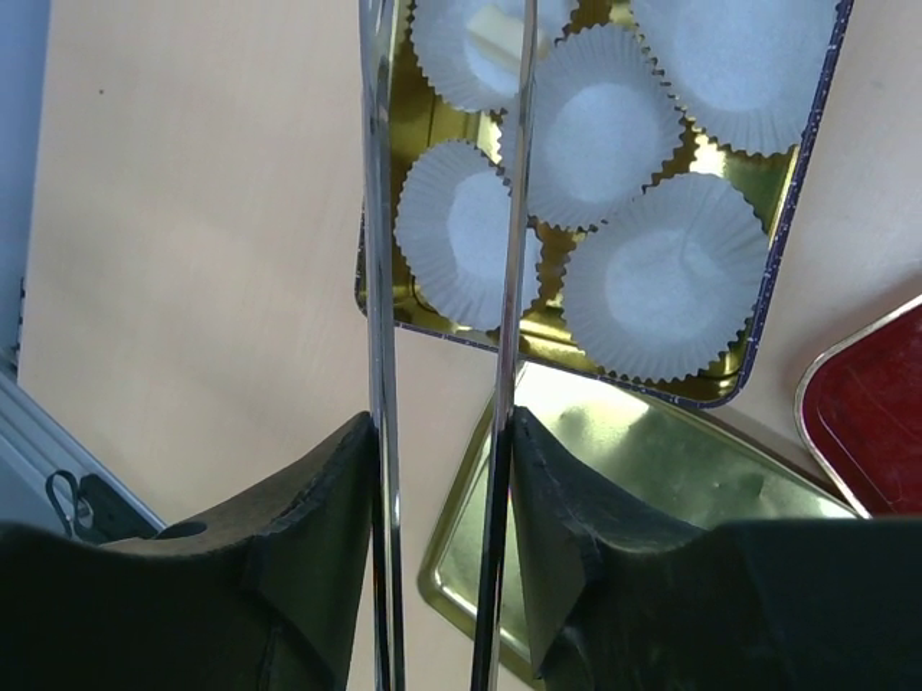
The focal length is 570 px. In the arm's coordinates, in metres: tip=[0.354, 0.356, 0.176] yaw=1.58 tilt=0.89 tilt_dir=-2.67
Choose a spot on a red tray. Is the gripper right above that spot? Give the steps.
Red tray: at (859, 395)
Spot straight below the gripper: (567, 372)
Offset right in the picture ≈ 0.105 m
Offset up in the picture ≈ -0.009 m
Picture right, in the arm's axes = (cos(yaw), sin(yaw)) = (cos(1.58), sin(1.58)) = (-0.009, 1.000)
Picture up, in the arm's axes = (-sin(yaw), cos(yaw)) = (-1.000, -0.009)
Move = offset right · picture right + offset up · picture up = 0.105 · (-0.009, 1.000) + (-0.009) · (-1.000, -0.009) = (0.008, 0.105) m
Goal = tip + move = (0.354, 0.356) + (0.008, 0.105) = (0.362, 0.461) m
Length of the move = √(0.008² + 0.105²) = 0.105 m
Lined up (within 0.02 m)? 0.105 ≥ 0.02, so no
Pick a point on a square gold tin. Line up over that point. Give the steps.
Square gold tin: at (424, 121)
Spot straight below the gripper: (567, 372)
Offset right in the picture ≈ -0.069 m
Offset up in the picture ≈ 0.111 m
Picture right, in the arm's axes = (cos(yaw), sin(yaw)) = (cos(1.58), sin(1.58)) = (-0.009, 1.000)
Picture up, in the arm's axes = (-sin(yaw), cos(yaw)) = (-1.000, -0.009)
Move = offset right · picture right + offset up · picture up = -0.069 · (-0.009, 1.000) + 0.111 · (-1.000, -0.009) = (-0.110, -0.070) m
Goal = tip + move = (0.354, 0.356) + (-0.110, -0.070) = (0.244, 0.286) m
Length of the move = √((-0.110)² + (-0.070)²) = 0.130 m
Lined up before moving (within 0.02 m)? 0.130 ≥ 0.02, so no
